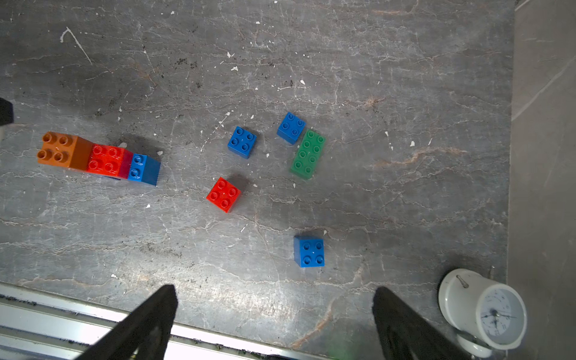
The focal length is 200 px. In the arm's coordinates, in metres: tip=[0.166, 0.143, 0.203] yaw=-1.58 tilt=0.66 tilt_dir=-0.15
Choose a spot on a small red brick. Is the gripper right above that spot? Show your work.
Small red brick: pixel (223, 194)
Where the gripper would land: (263, 245)
Offset right in the image ≈ -0.053 m
Offset up in the image ≈ 0.063 m
Image right, in the arm's axes = (cos(yaw), sin(yaw)) = (cos(-1.58), sin(-1.58)) = (-0.009, -1.000)
Image up, in the arm's axes = (-sin(yaw), cos(yaw)) = (1.000, -0.009)
Move = offset right × image right + offset up × image up = -0.053 × (-0.009, -1.000) + 0.063 × (1.000, -0.009) = (0.063, 0.052) m
New position = tip + move = (0.166, 0.143) + (0.063, 0.052) = (0.229, 0.195) m
Distance to move = √(0.063² + 0.052²) = 0.082 m
Lined up (within 0.02 m)? 0.082 ≥ 0.02, so no
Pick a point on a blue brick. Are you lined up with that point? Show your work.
Blue brick: pixel (242, 142)
Where the gripper would land: (263, 245)
Offset right in the image ≈ -0.034 m
Offset up in the image ≈ 0.135 m
Image right, in the arm's axes = (cos(yaw), sin(yaw)) = (cos(-1.58), sin(-1.58)) = (-0.009, -1.000)
Image up, in the arm's axes = (-sin(yaw), cos(yaw)) = (1.000, -0.009)
Move = offset right × image right + offset up × image up = -0.034 × (-0.009, -1.000) + 0.135 × (1.000, -0.009) = (0.135, 0.033) m
New position = tip + move = (0.166, 0.143) + (0.135, 0.033) = (0.301, 0.176) m
Distance to move = √(0.135² + 0.033²) = 0.139 m
Lined up (within 0.02 m)? 0.139 ≥ 0.02, so no
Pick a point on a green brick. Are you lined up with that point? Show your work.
Green brick: pixel (308, 154)
Where the gripper would land: (263, 245)
Offset right in the image ≈ 0.062 m
Offset up in the image ≈ 0.122 m
Image right, in the arm's axes = (cos(yaw), sin(yaw)) = (cos(-1.58), sin(-1.58)) = (-0.009, -1.000)
Image up, in the arm's axes = (-sin(yaw), cos(yaw)) = (1.000, -0.009)
Move = offset right × image right + offset up × image up = 0.062 × (-0.009, -1.000) + 0.122 × (1.000, -0.009) = (0.121, -0.063) m
New position = tip + move = (0.166, 0.143) + (0.121, -0.063) = (0.287, 0.080) m
Distance to move = √(0.121² + (-0.063)²) = 0.136 m
Lined up (within 0.02 m)? 0.136 ≥ 0.02, so no
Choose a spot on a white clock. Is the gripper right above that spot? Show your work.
White clock: pixel (486, 314)
Where the gripper would land: (263, 245)
Offset right in the image ≈ 0.289 m
Offset up in the image ≈ -0.077 m
Image right, in the arm's axes = (cos(yaw), sin(yaw)) = (cos(-1.58), sin(-1.58)) = (-0.009, -1.000)
Image up, in the arm's axes = (-sin(yaw), cos(yaw)) = (1.000, -0.009)
Move = offset right × image right + offset up × image up = 0.289 × (-0.009, -1.000) + (-0.077) × (1.000, -0.009) = (-0.080, -0.288) m
New position = tip + move = (0.166, 0.143) + (-0.080, -0.288) = (0.086, -0.145) m
Distance to move = √((-0.080)² + (-0.288)²) = 0.299 m
Lined up (within 0.02 m)? 0.299 ≥ 0.02, so no
